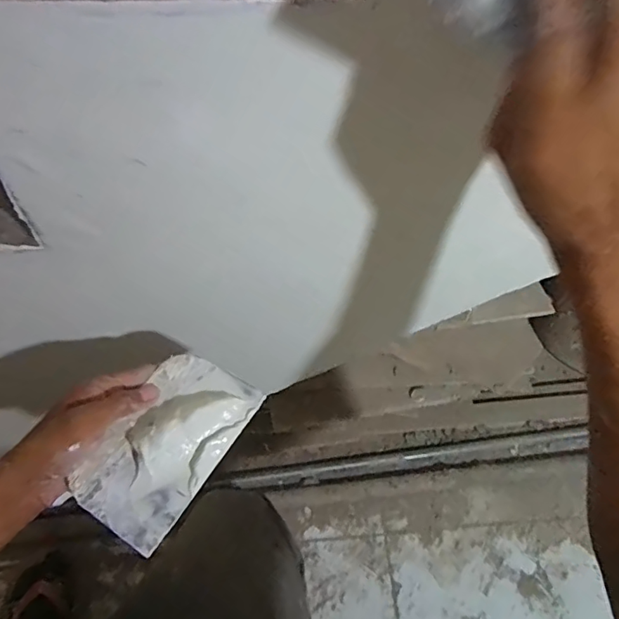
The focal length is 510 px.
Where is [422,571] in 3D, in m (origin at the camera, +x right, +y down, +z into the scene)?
(0.186, 0.430, 0.830)

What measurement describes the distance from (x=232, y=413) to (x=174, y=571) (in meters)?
0.301

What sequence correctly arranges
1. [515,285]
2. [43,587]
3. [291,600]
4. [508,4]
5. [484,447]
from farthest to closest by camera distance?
[484,447] > [43,587] > [291,600] > [515,285] > [508,4]

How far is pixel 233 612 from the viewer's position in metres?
0.549

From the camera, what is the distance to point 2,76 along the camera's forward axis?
0.987 feet

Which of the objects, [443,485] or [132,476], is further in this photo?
[443,485]

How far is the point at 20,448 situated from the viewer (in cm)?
37.9

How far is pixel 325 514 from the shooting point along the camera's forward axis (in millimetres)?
873

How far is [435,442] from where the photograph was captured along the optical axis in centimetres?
94.0

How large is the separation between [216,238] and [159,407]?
16.7 cm

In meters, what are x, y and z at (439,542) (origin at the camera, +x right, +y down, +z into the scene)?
(0.219, 0.393, 0.851)

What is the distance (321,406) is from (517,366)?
0.307 meters

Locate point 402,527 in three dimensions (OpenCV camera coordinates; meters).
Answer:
(0.158, 0.371, 0.861)

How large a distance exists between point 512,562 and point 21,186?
883mm

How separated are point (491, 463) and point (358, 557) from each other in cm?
28.6

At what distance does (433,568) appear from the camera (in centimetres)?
83.2

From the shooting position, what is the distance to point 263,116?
1.217ft

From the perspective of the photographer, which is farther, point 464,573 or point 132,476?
point 464,573

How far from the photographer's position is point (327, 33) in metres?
0.287

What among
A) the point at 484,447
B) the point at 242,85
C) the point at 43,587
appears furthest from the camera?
the point at 484,447

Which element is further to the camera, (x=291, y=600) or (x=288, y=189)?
(x=291, y=600)

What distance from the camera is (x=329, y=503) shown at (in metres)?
0.879

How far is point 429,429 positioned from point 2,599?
0.759 metres
